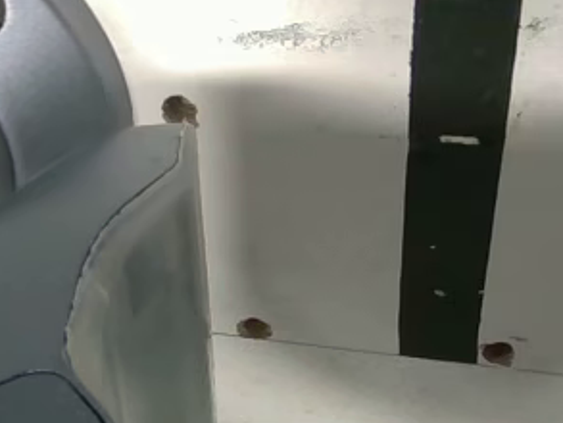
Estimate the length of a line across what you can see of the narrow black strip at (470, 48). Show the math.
Actual size: about 2.0 cm
Opposite edges: (411, 46), (515, 51)
Size in pixels = sqrt((515 - 411)^2 + (51 - 46)^2) = 104 px
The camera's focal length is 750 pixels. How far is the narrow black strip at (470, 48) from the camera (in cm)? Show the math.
Distance from the camera = focal length * actual size / size in pixels = 750 * 2.0 / 104 = 14.4 cm
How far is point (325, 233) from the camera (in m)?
0.186
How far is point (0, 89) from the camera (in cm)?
16.5
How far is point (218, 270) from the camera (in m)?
0.202
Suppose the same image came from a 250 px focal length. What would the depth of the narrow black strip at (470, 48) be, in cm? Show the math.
Distance from the camera = focal length * actual size / size in pixels = 250 * 2.0 / 104 = 4.8 cm
